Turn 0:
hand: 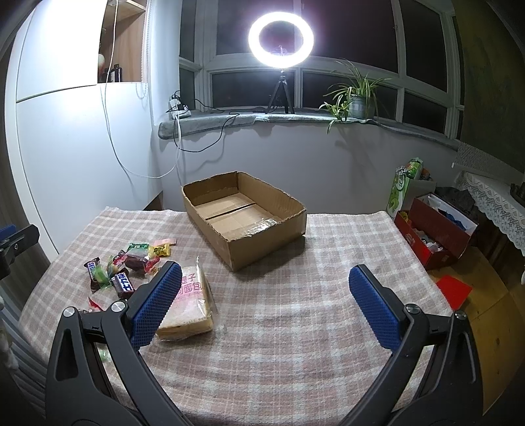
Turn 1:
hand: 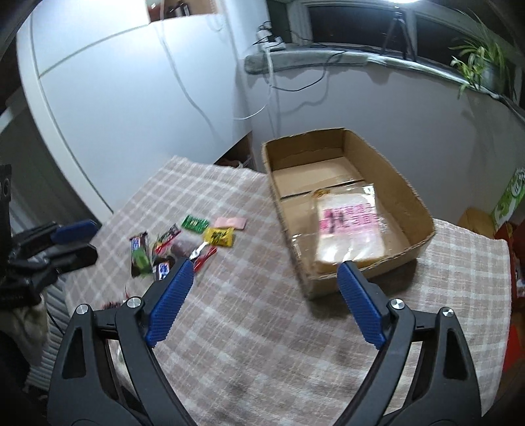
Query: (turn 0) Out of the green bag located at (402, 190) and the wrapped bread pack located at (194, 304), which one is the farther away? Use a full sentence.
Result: Seen from the camera, of the green bag located at (402, 190) and the wrapped bread pack located at (194, 304) the further one is the green bag.
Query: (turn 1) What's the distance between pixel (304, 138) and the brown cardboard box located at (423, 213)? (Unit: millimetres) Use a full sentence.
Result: From pixel (304, 138) to the brown cardboard box located at (423, 213) it is 238mm.
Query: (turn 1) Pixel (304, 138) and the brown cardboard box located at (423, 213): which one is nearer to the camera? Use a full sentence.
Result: Out of pixel (304, 138) and the brown cardboard box located at (423, 213), closest to the camera is the brown cardboard box located at (423, 213).
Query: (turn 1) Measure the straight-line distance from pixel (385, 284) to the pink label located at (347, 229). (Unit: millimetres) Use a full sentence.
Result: The 3D distance between pixel (385, 284) and the pink label located at (347, 229) comes to 87mm.
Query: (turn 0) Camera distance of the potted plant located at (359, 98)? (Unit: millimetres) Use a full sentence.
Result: In camera coordinates, the potted plant located at (359, 98) has a depth of 634mm.
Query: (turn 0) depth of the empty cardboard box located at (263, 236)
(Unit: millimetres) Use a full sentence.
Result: The empty cardboard box located at (263, 236) sits 305mm from the camera.
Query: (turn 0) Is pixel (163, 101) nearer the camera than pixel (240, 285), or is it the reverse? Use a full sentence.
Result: Checking pixel (163, 101) against pixel (240, 285), the one with less depth is pixel (240, 285).
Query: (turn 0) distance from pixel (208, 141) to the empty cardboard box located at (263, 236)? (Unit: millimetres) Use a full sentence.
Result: The vector from pixel (208, 141) to the empty cardboard box located at (263, 236) has a length of 615mm.
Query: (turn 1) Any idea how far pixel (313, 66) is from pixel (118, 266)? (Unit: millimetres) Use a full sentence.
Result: The vector from pixel (313, 66) to pixel (118, 266) has a length of 721mm.
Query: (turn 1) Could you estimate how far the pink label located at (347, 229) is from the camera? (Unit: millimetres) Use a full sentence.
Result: The camera is separated from the pink label located at (347, 229) by 215mm.
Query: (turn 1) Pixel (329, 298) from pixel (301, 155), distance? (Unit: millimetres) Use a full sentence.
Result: The direct distance between pixel (329, 298) and pixel (301, 155) works out to 257mm.
